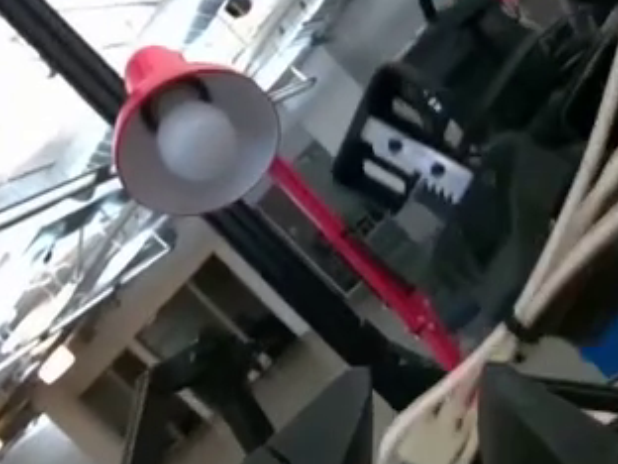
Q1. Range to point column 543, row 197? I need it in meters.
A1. Around 0.215 m.

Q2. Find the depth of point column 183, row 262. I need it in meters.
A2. Around 5.128 m.

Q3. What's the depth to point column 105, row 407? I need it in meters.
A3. Around 4.939 m.

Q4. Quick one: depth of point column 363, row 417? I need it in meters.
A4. Around 0.082 m.

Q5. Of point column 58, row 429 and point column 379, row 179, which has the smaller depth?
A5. Point column 379, row 179.

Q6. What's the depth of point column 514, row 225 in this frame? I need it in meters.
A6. Around 0.208 m.

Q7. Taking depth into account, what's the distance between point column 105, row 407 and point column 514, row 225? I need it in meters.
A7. Around 5.177 m.

